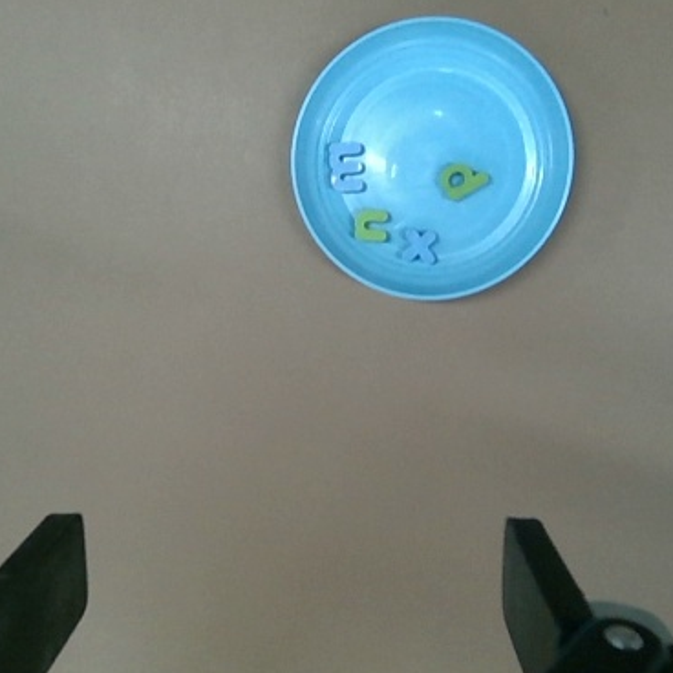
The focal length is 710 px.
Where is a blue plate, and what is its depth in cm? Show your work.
Location: (432, 143)
Edges: (291, 159), (573, 159)
Apparent span = 573 − 291 = 282 px
Actual span ≈ 19.9 cm
Distance = focal length × actual span / apparent span = 710 × 19.9 / 282 = 50.1 cm
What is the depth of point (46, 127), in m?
0.57
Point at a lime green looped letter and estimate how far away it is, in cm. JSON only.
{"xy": [461, 180], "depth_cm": 52.1}
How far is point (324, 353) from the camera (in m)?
0.55
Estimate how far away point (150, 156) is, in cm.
56.0
